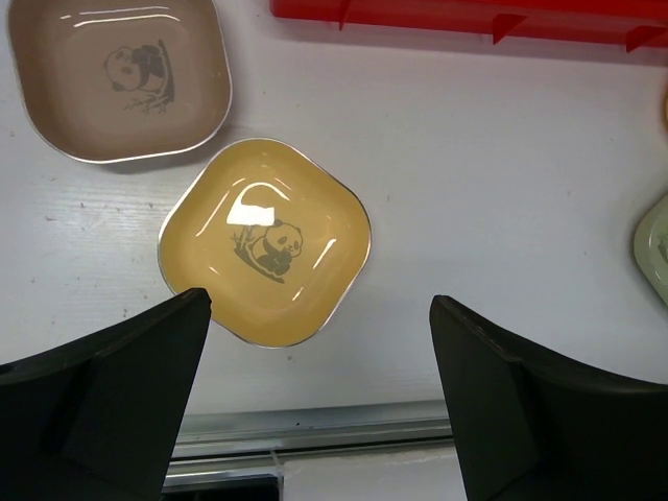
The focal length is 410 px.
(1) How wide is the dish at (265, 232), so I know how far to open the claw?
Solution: About 5.7 in.
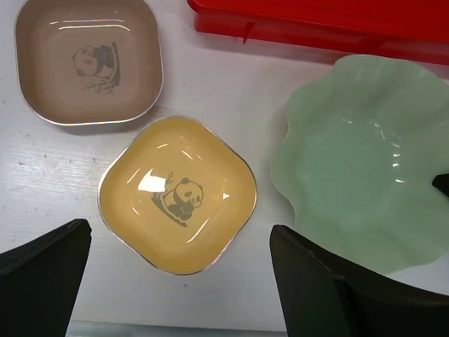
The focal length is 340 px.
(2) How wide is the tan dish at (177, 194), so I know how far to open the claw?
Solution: About 5.7 in.
